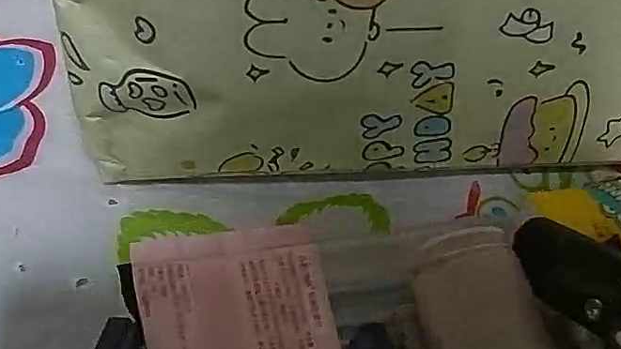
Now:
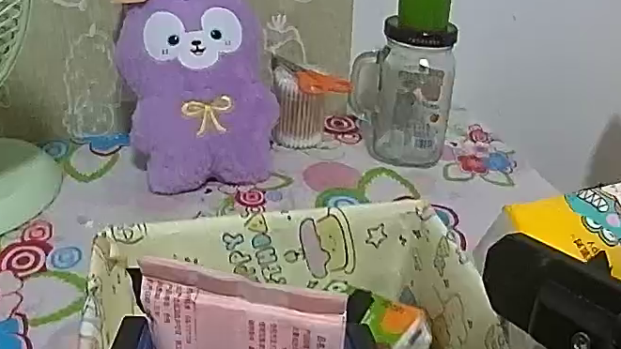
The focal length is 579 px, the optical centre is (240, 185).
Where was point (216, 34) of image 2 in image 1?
out of view
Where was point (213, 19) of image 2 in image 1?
out of view
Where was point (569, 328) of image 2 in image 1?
on the gripper
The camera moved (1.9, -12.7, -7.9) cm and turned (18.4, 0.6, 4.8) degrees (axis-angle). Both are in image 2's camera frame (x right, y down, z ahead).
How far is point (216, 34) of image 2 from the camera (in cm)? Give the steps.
In image 1: out of view, so can't triangulate
Depth by eye ≈ 51.1 cm
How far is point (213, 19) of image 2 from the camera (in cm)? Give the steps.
In image 1: out of view, so can't triangulate
Depth by eye ≈ 51.6 cm
